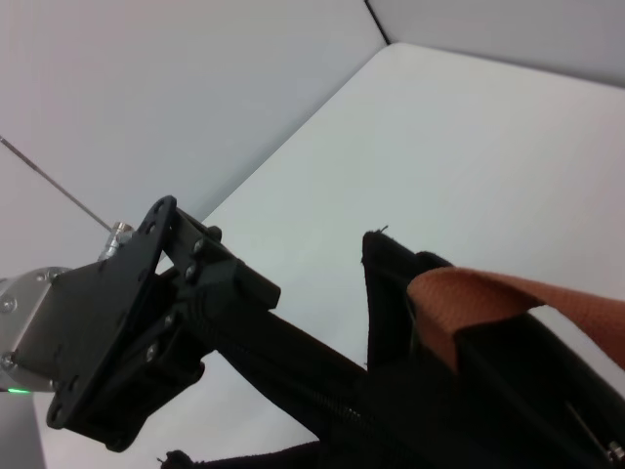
Checking: how far is the point at 52,98 from my camera right now? No need to be exact. Spell it out.
=> sixty centimetres
For this image, is the point at 316,175 less than 37 centimetres away from the camera? (yes/no)
=> no
Camera-to-point at 274,138 range? No need to be exact. Spell it out.
=> seventy-five centimetres
I need to know if the point at 292,198 is closer than 100 centimetres to the camera. (yes/no)
=> yes
how far between the point at 292,198 and the point at 274,138
No need to be exact. Spell it out.
=> fourteen centimetres
depth of the point at 589,52
No need to be exact. Spell it out.
=> fifty centimetres
Estimate the camera's range to the point at 343,109. No need to be exact. Spell it out.
=> seventy centimetres
